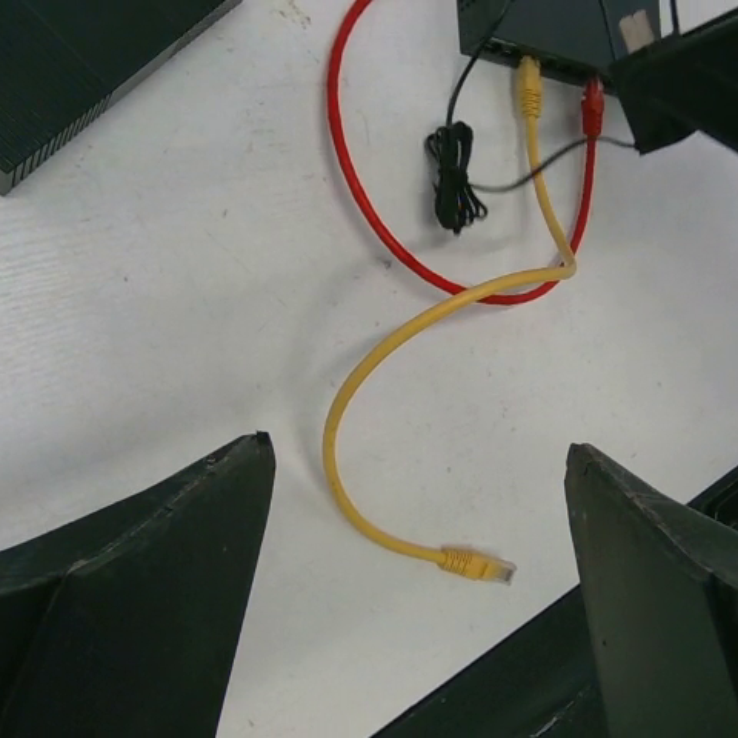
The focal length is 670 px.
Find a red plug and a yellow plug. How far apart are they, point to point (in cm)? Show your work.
Red plug: at (594, 93), depth ≈ 42.1 cm
Yellow plug: at (531, 69), depth ≈ 38.7 cm
Difference across the image ≈ 4.5 cm
Depth difference = 42.1 − 38.7 = 3.4 cm
Total distance = √(difference across the image² + depth difference²) = √(4.5² + 3.4²) = 5.6 cm
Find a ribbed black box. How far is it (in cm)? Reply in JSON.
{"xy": [0, 69], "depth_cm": 22.3}
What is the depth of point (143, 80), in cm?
27.6
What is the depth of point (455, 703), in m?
0.36
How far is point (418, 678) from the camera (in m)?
0.35
